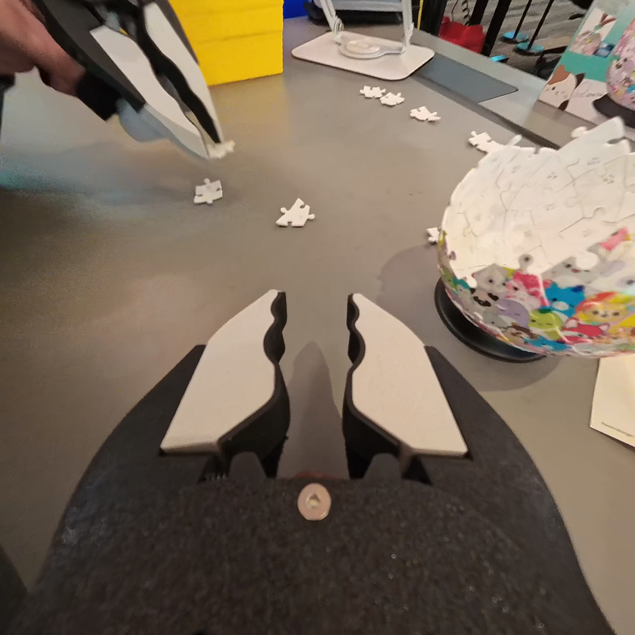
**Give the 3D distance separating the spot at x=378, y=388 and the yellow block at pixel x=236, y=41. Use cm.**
53.8 cm.

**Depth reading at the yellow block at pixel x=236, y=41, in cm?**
38.5 cm.

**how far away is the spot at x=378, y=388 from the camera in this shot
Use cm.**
7.7 cm.

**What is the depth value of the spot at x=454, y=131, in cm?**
34.6 cm.

